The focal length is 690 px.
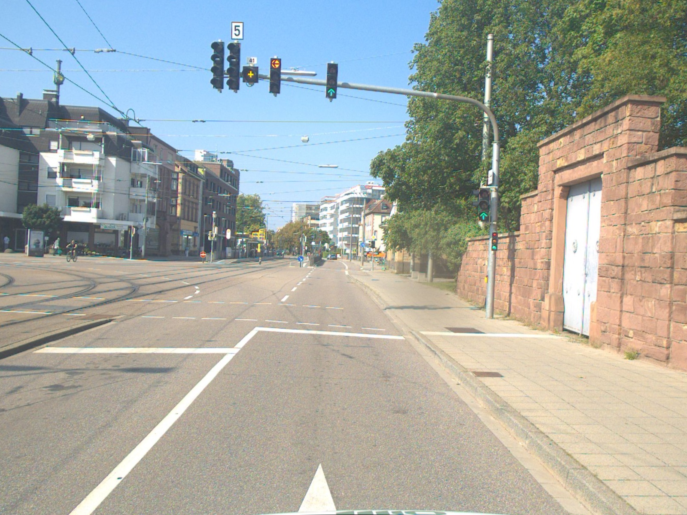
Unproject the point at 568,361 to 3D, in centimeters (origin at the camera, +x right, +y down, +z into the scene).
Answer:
(314, 138, 962)

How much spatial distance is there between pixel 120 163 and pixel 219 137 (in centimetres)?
3348

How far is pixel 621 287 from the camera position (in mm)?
10933

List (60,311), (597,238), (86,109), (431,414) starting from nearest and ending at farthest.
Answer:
(431,414) → (597,238) → (60,311) → (86,109)

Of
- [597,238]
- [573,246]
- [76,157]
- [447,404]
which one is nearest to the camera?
[447,404]

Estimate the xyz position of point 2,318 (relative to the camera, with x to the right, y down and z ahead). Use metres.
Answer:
(-6.78, 1.16, 13.91)

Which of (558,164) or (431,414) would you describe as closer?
(431,414)

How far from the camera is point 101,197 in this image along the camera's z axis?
72530 millimetres

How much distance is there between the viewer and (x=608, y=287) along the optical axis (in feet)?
37.5

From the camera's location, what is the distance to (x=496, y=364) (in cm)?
930

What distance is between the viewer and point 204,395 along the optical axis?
289 inches

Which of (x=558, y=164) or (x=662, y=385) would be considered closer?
(x=662, y=385)

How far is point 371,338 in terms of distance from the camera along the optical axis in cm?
1291

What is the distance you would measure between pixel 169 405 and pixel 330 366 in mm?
3104

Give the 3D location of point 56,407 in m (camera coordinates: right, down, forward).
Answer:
(-2.74, 1.37, 6.68)

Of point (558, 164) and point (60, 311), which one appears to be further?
point (60, 311)

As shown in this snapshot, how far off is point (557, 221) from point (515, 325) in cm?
248

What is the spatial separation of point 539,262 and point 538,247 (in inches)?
12.9

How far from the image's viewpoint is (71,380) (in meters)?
7.98

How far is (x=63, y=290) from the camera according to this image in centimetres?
2249

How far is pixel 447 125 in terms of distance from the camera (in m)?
27.0

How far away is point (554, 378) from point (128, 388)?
15.9 ft

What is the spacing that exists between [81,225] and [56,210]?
495 cm
